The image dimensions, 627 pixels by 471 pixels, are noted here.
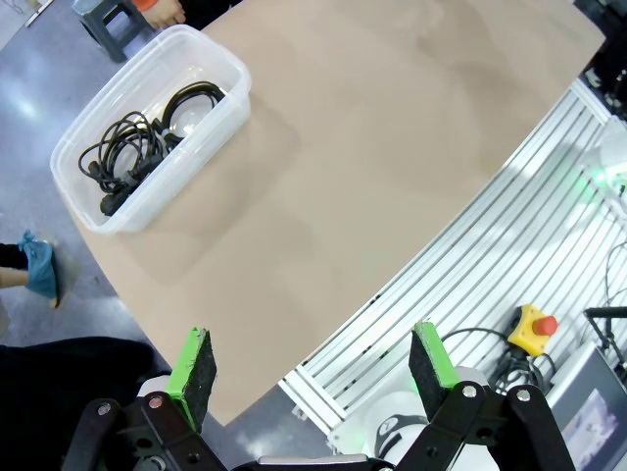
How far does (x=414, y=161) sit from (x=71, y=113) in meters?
2.05

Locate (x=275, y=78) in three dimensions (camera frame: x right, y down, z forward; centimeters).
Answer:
(-6.3, -29.0, 58.2)

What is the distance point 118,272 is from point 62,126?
1759 mm

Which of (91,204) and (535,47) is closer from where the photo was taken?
(91,204)

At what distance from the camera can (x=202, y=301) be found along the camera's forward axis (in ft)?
1.77

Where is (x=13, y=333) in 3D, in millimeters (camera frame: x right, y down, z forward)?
(-1753, 532, 1506)

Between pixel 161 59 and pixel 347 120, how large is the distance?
341 millimetres

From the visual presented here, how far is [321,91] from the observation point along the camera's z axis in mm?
571

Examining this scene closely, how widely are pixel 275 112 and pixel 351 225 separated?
23.0 cm

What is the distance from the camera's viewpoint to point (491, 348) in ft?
2.07

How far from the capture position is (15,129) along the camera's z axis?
67.77 inches

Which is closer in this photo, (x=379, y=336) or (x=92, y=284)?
(x=379, y=336)

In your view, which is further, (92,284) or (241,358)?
(92,284)

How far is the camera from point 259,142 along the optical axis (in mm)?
566

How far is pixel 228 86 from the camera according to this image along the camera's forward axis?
555 mm

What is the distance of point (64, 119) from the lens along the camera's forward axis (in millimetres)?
1673

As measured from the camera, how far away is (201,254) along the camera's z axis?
1.798ft

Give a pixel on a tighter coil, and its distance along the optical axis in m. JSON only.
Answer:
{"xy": [196, 99], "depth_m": 0.578}
